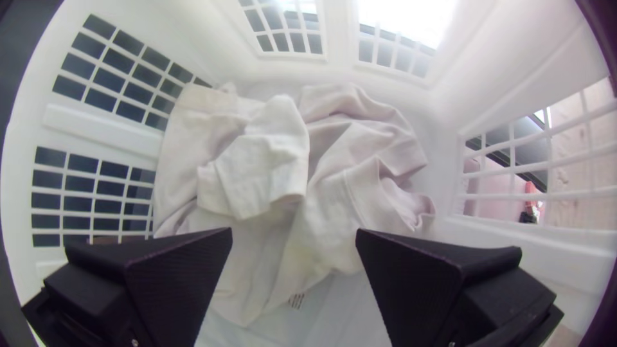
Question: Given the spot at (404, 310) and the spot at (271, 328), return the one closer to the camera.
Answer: The spot at (404, 310).

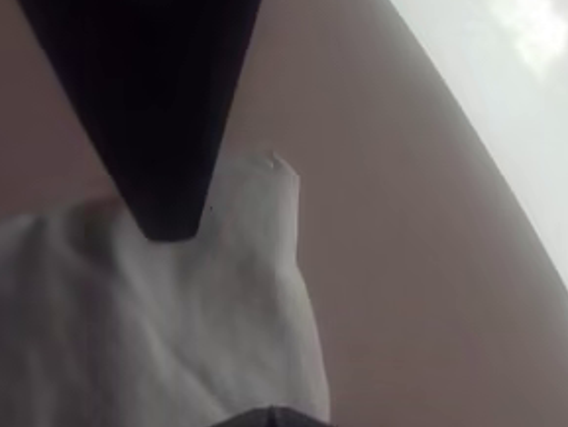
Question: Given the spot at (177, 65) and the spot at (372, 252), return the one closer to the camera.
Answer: The spot at (177, 65).

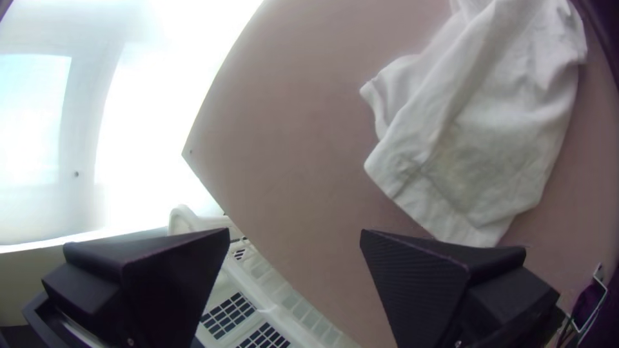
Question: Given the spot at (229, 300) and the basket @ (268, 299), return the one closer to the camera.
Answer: The basket @ (268, 299).

